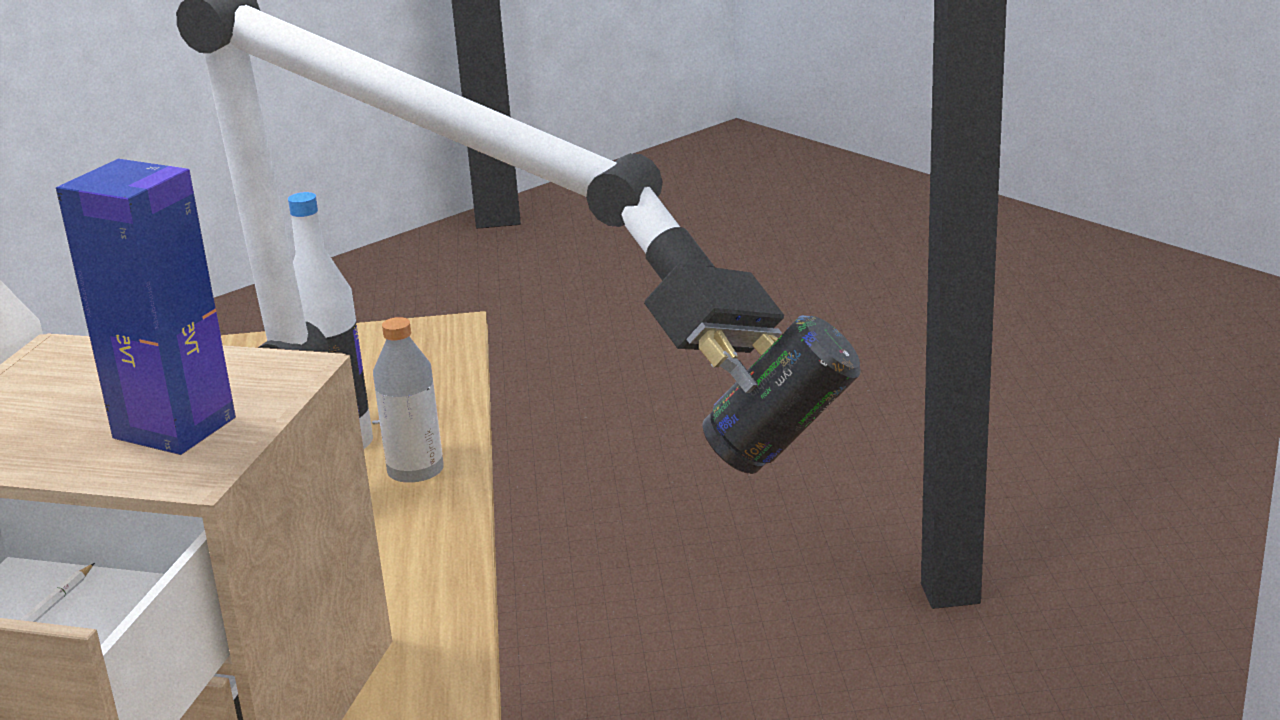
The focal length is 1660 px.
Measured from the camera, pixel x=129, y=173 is 124 cm away.
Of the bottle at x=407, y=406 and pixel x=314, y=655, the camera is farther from the bottle at x=407, y=406.
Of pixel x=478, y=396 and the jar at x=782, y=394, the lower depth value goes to the jar at x=782, y=394.
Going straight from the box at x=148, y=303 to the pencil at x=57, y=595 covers 29 cm.
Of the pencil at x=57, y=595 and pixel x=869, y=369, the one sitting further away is pixel x=869, y=369.
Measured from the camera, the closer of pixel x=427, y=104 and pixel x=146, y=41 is pixel x=427, y=104.
